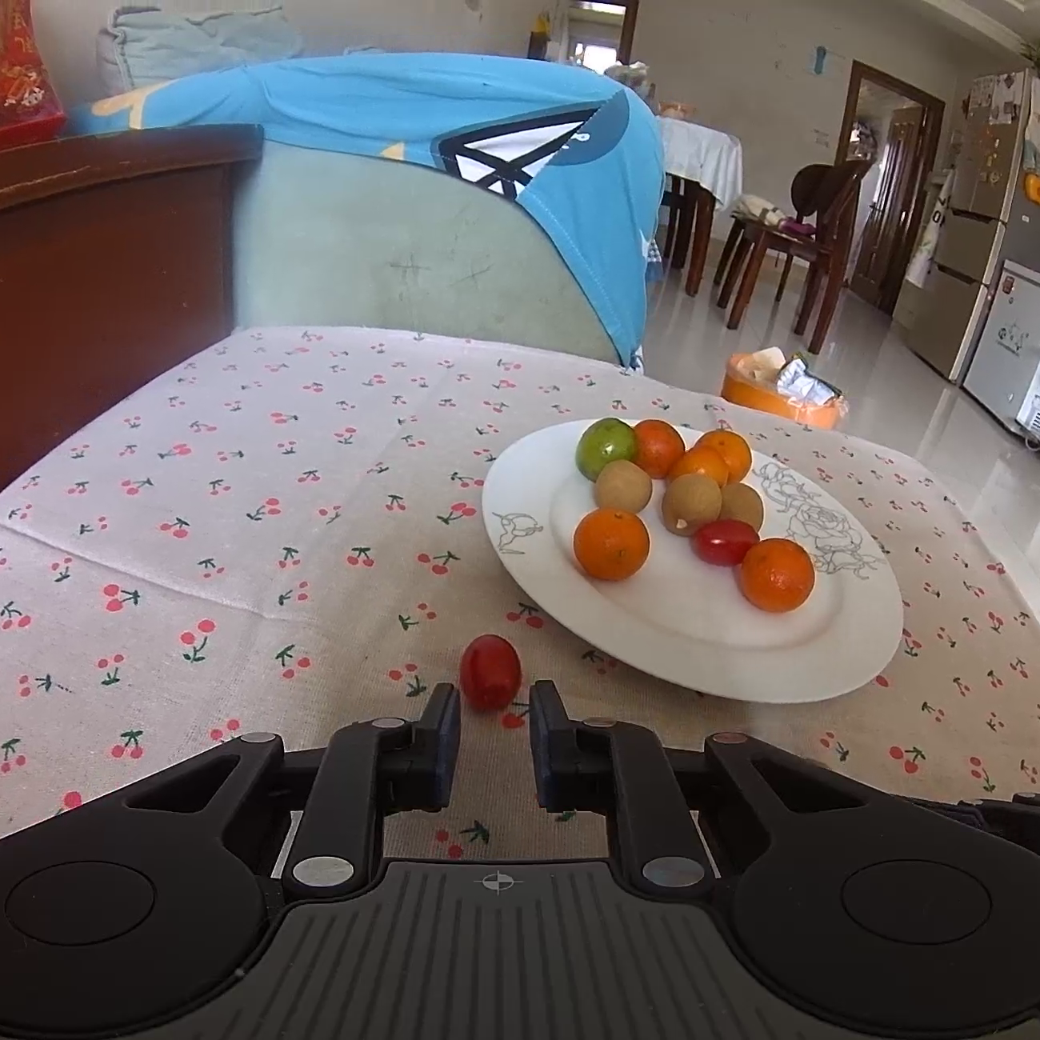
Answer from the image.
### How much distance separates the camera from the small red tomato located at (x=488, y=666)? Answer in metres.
0.184

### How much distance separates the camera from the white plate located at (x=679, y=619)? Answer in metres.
0.223

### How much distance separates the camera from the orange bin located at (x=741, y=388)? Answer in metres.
0.799

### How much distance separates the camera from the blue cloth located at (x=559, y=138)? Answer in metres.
0.331

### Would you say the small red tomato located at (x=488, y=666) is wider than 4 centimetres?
No.

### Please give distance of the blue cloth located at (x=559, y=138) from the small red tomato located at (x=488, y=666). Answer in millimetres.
350

